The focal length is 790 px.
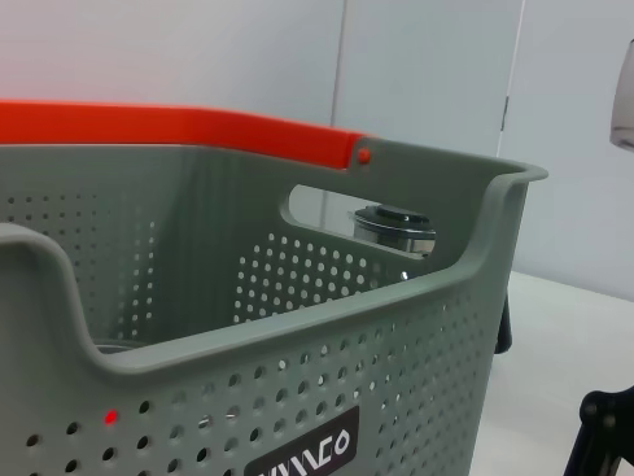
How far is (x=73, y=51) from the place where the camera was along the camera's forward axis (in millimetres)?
458

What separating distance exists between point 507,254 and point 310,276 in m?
0.16

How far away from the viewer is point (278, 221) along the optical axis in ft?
1.64

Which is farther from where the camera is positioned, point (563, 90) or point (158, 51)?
point (563, 90)

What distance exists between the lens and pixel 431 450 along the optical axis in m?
0.34

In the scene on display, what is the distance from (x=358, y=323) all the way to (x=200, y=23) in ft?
1.06

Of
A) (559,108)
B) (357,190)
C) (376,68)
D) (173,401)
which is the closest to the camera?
(173,401)

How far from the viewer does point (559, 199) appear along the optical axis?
93.4 centimetres

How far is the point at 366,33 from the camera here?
26.54 inches

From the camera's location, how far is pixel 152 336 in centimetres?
51.9

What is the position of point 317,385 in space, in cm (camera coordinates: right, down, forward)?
(0.0, 4.9, 25.9)

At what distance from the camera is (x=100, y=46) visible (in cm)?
47.2

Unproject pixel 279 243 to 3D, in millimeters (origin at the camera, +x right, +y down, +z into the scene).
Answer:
(-24, 3, 500)

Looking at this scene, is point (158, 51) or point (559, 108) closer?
point (158, 51)

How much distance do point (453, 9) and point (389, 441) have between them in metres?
0.57

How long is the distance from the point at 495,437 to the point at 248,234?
0.21 m

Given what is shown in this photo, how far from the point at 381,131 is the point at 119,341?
33.7 centimetres

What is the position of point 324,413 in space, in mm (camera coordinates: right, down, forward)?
(3, 59, 266)

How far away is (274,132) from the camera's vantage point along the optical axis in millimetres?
498

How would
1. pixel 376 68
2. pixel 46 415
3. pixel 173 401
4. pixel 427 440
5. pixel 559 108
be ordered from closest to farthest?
pixel 46 415 → pixel 173 401 → pixel 427 440 → pixel 376 68 → pixel 559 108

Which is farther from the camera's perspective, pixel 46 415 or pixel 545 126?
pixel 545 126

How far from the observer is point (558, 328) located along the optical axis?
767 mm

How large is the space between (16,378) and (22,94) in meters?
0.30
